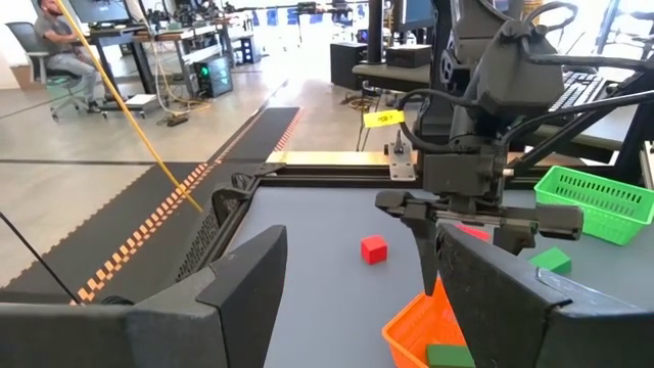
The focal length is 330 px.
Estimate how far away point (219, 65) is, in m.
4.455
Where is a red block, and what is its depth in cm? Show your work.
Pixel: (373, 243)
Endpoints: (374, 235), (374, 263)
Span in pixels = 263 - 235 = 28 px
Actual span ≈ 4.1 cm
Distance = focal length * actual span / span in pixels = 330 * 4.1 / 28 = 48.3 cm
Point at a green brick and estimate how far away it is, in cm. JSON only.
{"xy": [553, 260], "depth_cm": 46.4}
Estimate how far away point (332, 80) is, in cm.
451.0
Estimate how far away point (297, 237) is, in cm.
56.8
